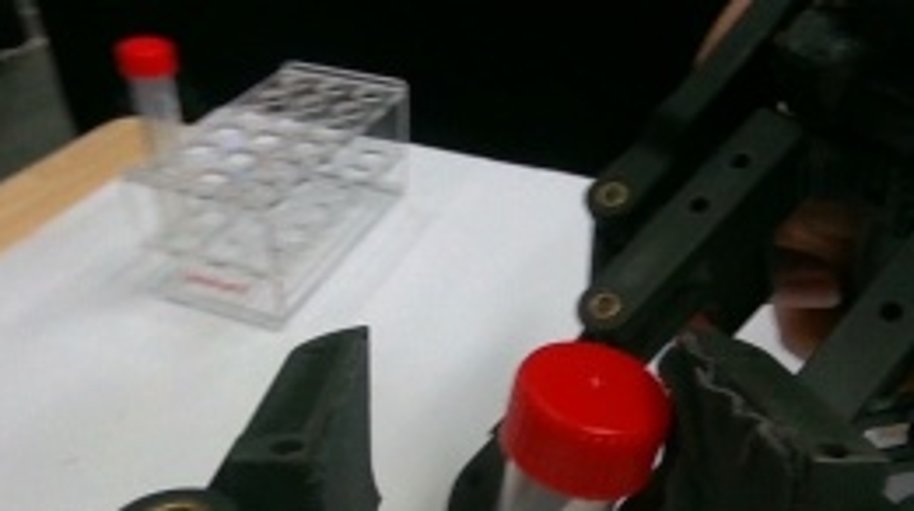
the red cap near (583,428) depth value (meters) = 0.093
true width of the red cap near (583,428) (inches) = 0.8
